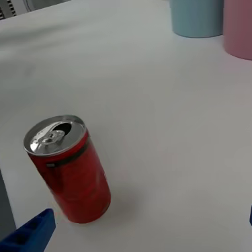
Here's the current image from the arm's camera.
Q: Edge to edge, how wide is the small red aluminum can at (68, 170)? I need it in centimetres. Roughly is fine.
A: Around 5 centimetres
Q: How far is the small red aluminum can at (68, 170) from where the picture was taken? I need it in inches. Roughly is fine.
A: Around 8 inches
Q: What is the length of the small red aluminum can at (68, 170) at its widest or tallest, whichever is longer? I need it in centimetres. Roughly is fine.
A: Around 11 centimetres
